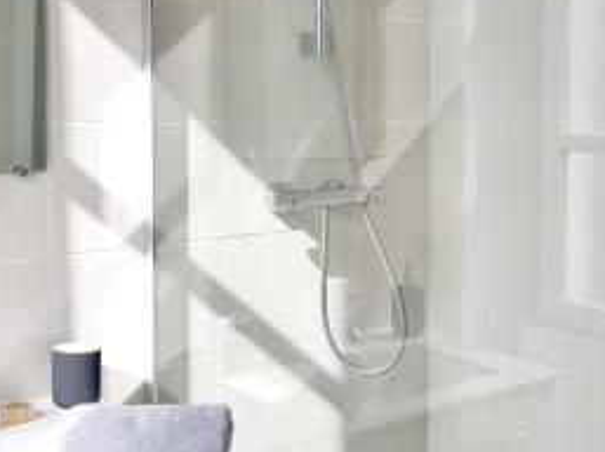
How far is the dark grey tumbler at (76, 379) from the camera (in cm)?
180.0
